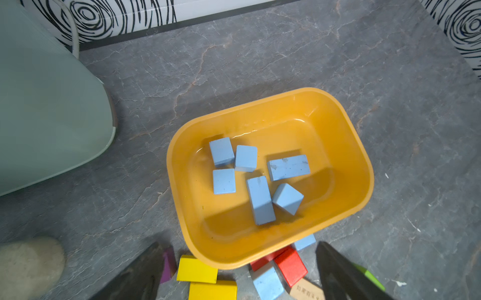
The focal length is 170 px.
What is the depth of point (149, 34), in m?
0.314
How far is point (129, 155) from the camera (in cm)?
25.3
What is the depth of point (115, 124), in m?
0.241
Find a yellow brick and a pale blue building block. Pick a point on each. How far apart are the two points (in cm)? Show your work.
Yellow brick: pixel (194, 271), depth ≈ 21.3 cm
Pale blue building block: pixel (246, 152), depth ≈ 23.8 cm
Offset in the image plane ≈ 15.6 cm
Depth offset = 23.8 - 21.3 = 2.5 cm
Total distance = √(offset in the image plane² + depth offset²) = √(15.6² + 2.5²) = 15.8 cm
